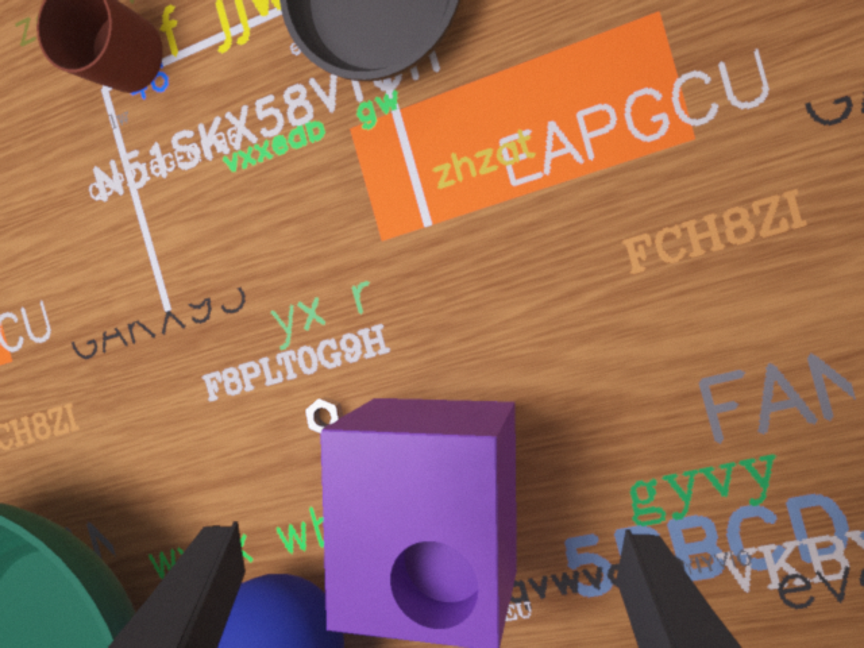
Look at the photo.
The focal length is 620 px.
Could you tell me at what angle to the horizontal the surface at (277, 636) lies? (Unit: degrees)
50°.
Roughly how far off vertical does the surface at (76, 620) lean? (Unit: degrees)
90°.
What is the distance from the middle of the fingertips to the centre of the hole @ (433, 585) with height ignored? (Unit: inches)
1.9 inches.
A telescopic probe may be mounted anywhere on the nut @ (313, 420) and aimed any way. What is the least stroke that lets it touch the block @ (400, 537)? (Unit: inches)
0.5 inches.
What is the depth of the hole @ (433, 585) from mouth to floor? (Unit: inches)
0.7 inches.
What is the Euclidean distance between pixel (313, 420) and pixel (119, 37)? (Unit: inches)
6.7 inches.
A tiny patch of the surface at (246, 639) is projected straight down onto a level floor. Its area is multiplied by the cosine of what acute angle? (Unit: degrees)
38°.
